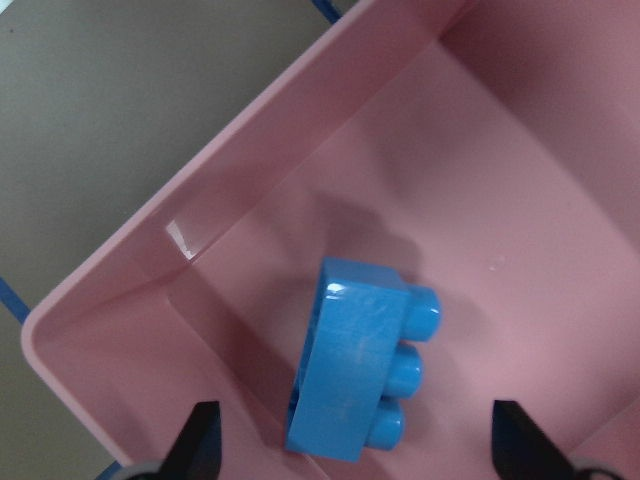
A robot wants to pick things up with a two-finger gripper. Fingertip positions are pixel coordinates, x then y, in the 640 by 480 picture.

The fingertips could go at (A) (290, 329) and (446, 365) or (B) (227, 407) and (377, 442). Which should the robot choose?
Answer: A

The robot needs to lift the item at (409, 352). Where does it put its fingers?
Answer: [[290, 338], [442, 378]]

